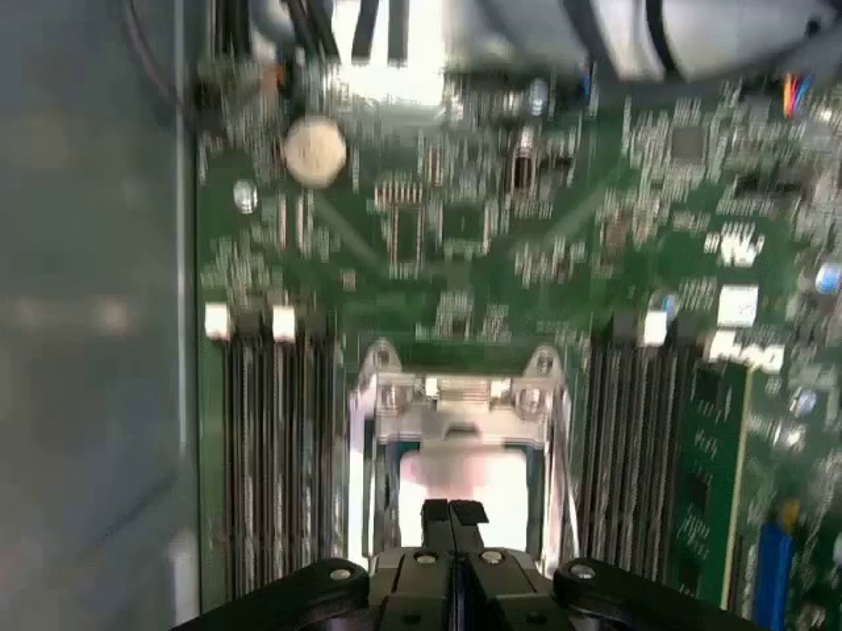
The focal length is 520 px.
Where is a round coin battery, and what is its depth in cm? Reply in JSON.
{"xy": [313, 147], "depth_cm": 17.5}
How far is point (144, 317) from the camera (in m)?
0.148
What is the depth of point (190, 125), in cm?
16.9
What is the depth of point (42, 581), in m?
0.109
